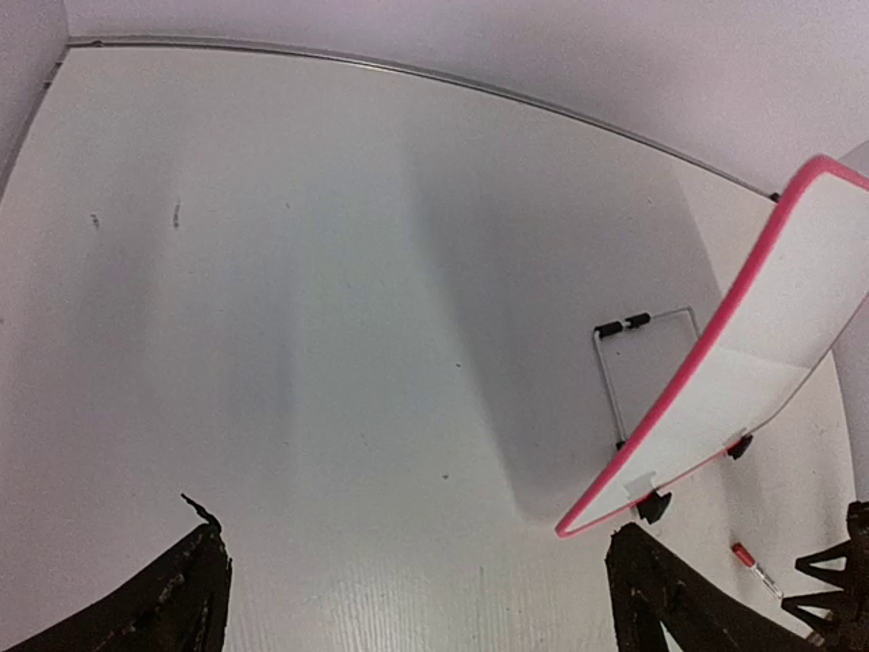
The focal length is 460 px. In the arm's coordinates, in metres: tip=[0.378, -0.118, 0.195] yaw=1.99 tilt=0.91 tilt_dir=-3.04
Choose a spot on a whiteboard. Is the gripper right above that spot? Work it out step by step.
Whiteboard: pixel (797, 291)
Spot straight below the gripper: (305, 518)
Gap right in the picture ≈ 0.195 m
Gap up in the picture ≈ 0.094 m
Picture right, in the arm's axes = (cos(yaw), sin(yaw)) = (cos(1.99), sin(1.99)) = (-0.407, 0.913)
Picture up, in the arm's axes = (-sin(yaw), cos(yaw)) = (-0.913, -0.407)
Move = gap right * picture right + gap up * picture up = 0.195 * (-0.407, 0.913) + 0.094 * (-0.913, -0.407) = (-0.165, 0.140) m
New position = tip + move = (0.378, -0.118) + (-0.165, 0.140) = (0.213, 0.022) m
Distance to move = sqrt((-0.165)^2 + 0.140^2) = 0.216 m
Lined up (within 0.02 m)? 0.216 >= 0.02, so no
